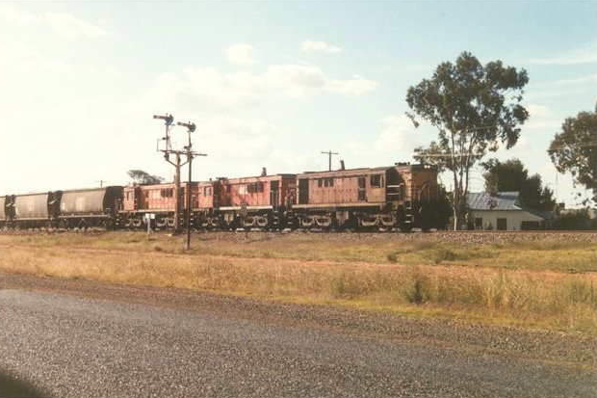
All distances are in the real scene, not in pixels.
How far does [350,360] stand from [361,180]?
2505 centimetres

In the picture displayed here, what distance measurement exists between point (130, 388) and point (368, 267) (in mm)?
12758

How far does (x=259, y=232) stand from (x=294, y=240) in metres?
4.97

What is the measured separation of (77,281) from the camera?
1754 centimetres

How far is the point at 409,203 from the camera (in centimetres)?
3025

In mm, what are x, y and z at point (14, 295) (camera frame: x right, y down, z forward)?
(-7197, 2444, 14468)

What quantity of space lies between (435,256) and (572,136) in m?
38.2

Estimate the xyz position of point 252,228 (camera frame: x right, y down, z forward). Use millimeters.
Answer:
(-3117, 2035, 38896)

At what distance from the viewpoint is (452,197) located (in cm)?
4764

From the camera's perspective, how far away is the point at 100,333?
947 cm

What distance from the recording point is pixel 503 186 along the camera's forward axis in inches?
3107

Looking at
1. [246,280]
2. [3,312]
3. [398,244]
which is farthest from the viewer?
[398,244]

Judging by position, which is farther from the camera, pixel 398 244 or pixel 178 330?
pixel 398 244

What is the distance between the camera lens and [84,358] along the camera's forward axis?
793 cm

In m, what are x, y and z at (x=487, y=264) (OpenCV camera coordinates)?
(6.51, 2.25, 19.66)

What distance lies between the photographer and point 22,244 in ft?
123

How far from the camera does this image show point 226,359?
773 cm

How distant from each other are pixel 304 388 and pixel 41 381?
129 inches

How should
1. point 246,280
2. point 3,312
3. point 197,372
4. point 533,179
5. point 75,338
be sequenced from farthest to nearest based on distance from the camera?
point 533,179 > point 246,280 > point 3,312 > point 75,338 > point 197,372

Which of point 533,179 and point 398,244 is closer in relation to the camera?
point 398,244

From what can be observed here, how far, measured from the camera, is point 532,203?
78610 millimetres

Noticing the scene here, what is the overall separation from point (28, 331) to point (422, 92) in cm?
3933

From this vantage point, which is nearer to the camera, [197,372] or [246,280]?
[197,372]
